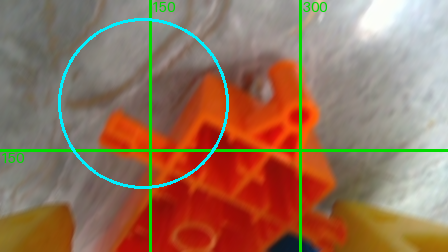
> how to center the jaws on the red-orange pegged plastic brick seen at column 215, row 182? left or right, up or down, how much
3 mm to the right, then 28 mm up
